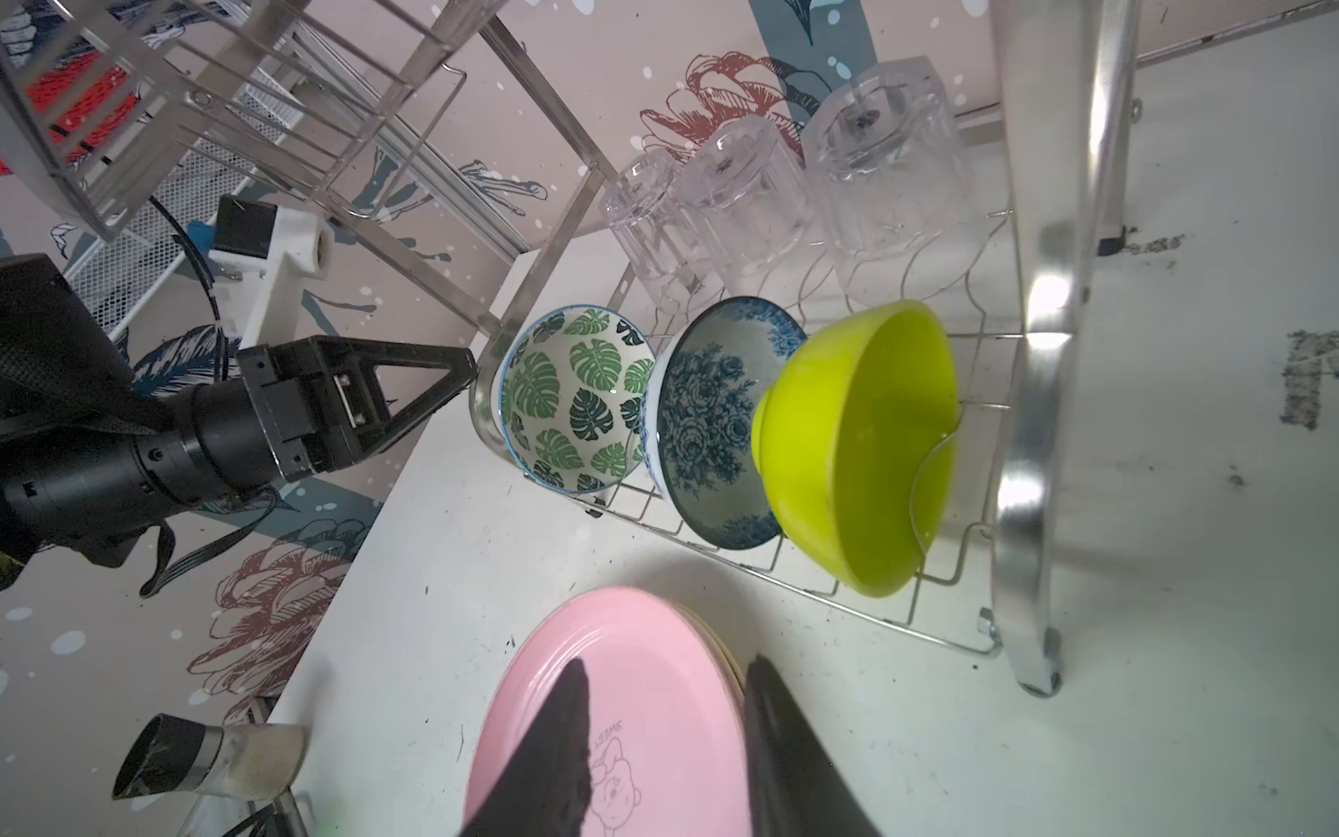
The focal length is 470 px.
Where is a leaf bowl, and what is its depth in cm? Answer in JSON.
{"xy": [572, 391], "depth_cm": 36.3}
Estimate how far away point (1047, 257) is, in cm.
10.9
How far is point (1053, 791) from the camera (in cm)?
19.0
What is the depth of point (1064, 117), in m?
0.08
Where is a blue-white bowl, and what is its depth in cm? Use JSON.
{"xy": [717, 420], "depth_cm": 28.5}
